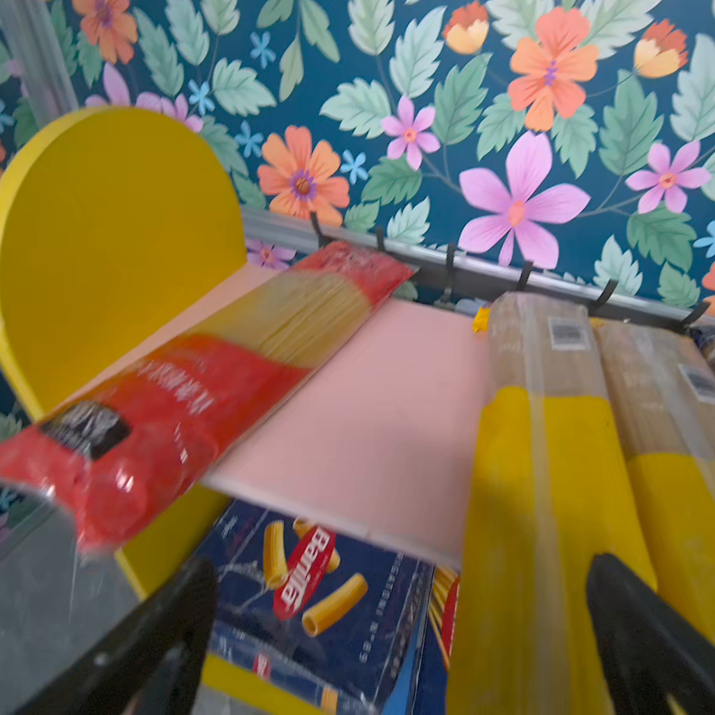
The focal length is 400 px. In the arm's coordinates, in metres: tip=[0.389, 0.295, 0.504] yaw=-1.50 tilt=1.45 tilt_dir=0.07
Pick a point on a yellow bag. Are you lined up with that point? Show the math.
Yellow bag: at (545, 484)
Where the gripper would land if lowered straight down: (385, 657)
Gap right in the image: about 0.070 m
Gap up in the image: about 0.065 m
Image right, in the arm's axes = (cos(yaw), sin(yaw)) = (cos(-1.50), sin(-1.50)) = (0.071, -0.997)
Image up, in the arm's axes = (-sin(yaw), cos(yaw)) = (0.997, 0.071)
Move = gap right * image right + gap up * image up = 0.070 * (0.071, -0.997) + 0.065 * (0.997, 0.071) = (0.070, -0.065) m
Target = tip + move = (0.389, 0.295) + (0.070, -0.065) = (0.459, 0.230) m
Distance to move = sqrt(0.070^2 + (-0.065)^2) = 0.096 m
Lined up (within 0.02 m)? 0.096 >= 0.02, so no
